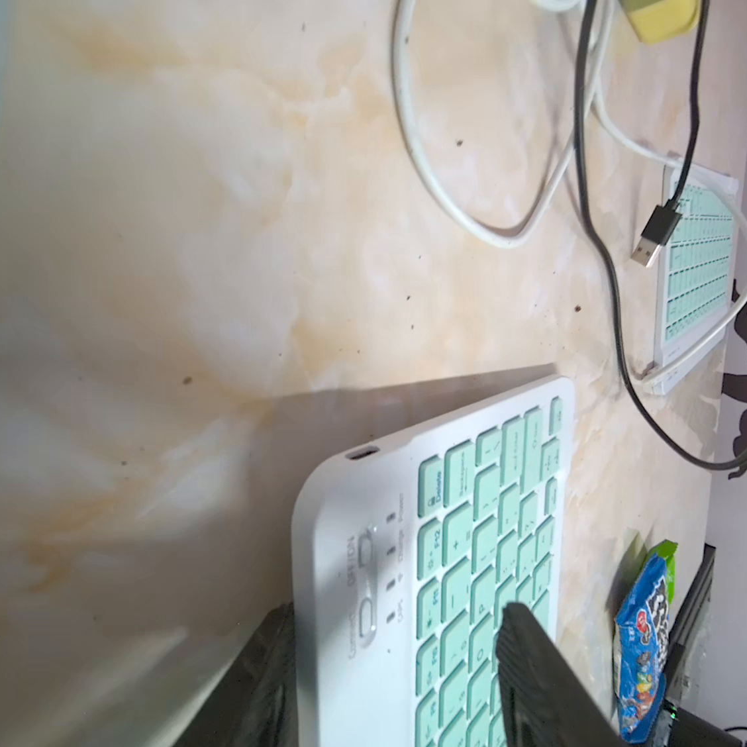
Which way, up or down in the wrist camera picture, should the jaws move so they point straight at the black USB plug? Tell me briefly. Up.
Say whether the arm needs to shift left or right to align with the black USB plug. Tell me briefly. Looks like right.
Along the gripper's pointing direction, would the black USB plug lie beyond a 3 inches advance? Yes
